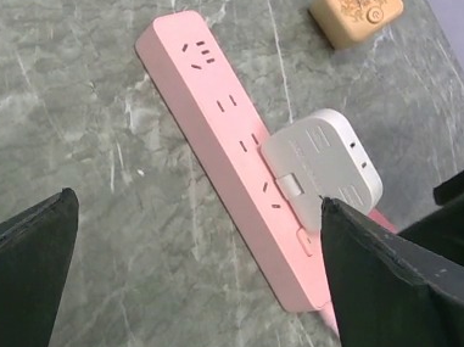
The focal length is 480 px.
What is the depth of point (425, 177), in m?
0.49
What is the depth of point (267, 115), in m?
0.36
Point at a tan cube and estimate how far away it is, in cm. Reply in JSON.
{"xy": [355, 3], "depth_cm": 40.7}
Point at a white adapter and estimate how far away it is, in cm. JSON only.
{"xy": [322, 157], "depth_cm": 26.8}
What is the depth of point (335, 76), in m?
0.45
